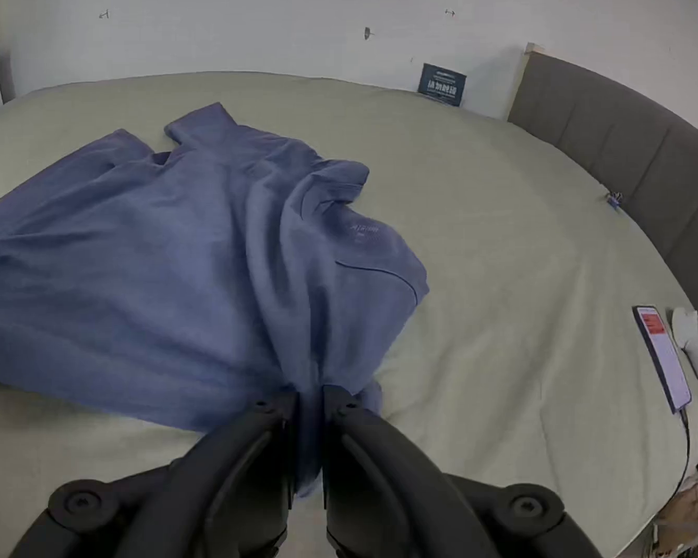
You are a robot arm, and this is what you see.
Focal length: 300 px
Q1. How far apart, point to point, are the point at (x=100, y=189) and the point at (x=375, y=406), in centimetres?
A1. Roughly 29.1 cm

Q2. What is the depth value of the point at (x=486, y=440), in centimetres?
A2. Roughly 15.9 cm

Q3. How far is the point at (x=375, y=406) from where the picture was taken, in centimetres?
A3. Roughly 15.6 cm

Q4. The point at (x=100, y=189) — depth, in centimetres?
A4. Roughly 20.0 cm

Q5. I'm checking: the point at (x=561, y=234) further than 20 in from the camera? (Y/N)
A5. N

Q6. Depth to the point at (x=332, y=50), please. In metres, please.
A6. Roughly 0.792 m

